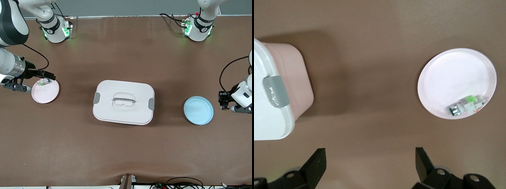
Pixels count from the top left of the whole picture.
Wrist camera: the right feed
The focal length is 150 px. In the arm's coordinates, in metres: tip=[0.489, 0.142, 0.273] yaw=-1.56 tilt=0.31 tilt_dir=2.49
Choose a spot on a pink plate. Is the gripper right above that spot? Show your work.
Pink plate: pixel (451, 79)
Where the gripper would land: (394, 81)
Offset right in the picture ≈ 0.144 m
Offset up in the picture ≈ 0.012 m
Picture right, in the arm's axes = (cos(yaw), sin(yaw)) = (cos(-1.56), sin(-1.56)) = (0.011, -1.000)
Picture up, in the arm's axes = (-sin(yaw), cos(yaw)) = (1.000, 0.011)
Move = offset right × picture right + offset up × picture up = 0.144 × (0.011, -1.000) + 0.012 × (1.000, 0.011) = (0.014, -0.144) m
Goal = tip + move = (0.489, 0.142) + (0.014, -0.144) = (0.503, -0.002) m
Distance to move = √(0.014² + (-0.144)²) = 0.145 m
Lined up (within 0.02 m)? 0.145 ≥ 0.02, so no
